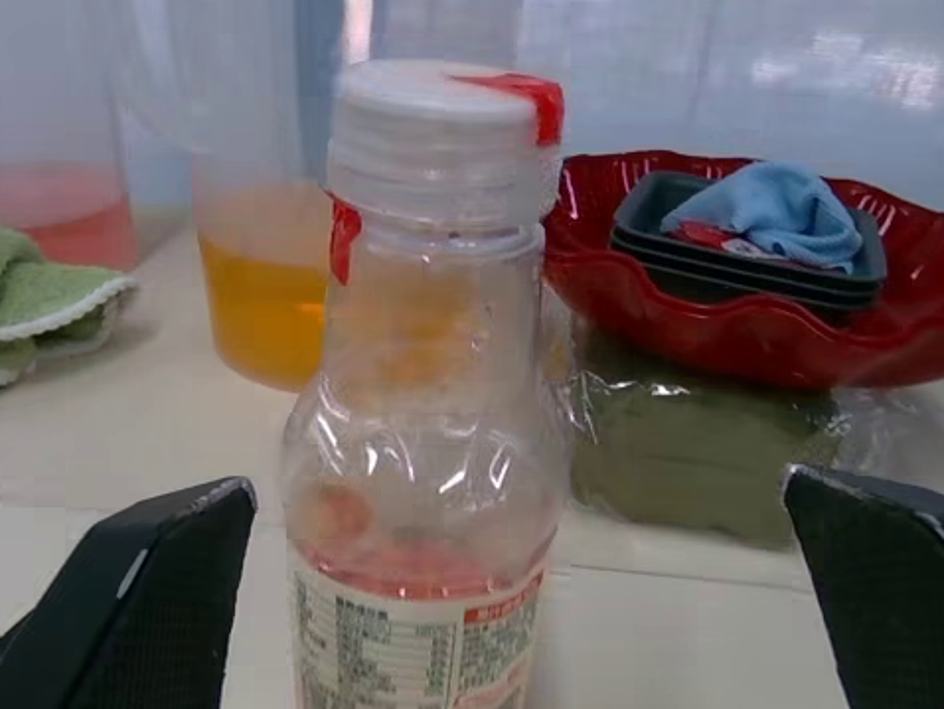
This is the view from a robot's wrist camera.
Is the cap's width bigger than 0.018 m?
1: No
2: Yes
2: Yes
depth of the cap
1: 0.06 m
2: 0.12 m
2: 0.12 m
